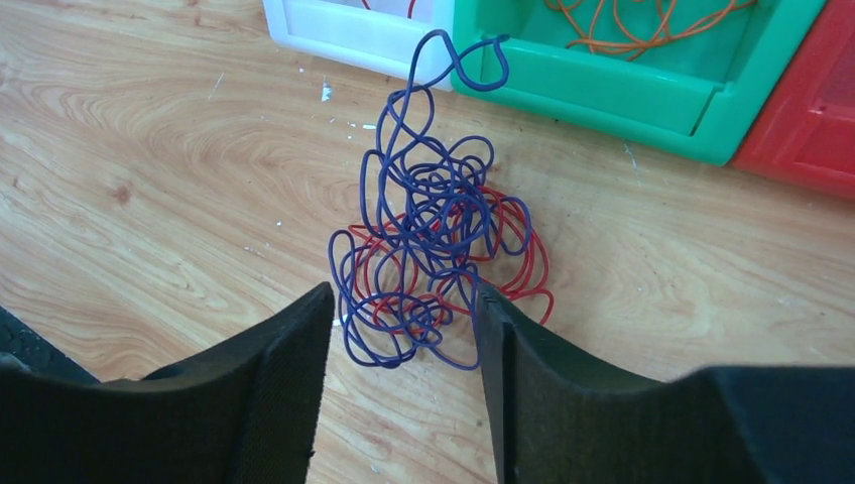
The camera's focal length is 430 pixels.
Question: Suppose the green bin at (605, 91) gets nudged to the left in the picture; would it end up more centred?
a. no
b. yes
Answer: b.

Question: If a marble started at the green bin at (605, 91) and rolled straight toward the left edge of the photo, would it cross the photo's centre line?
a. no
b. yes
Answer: b.

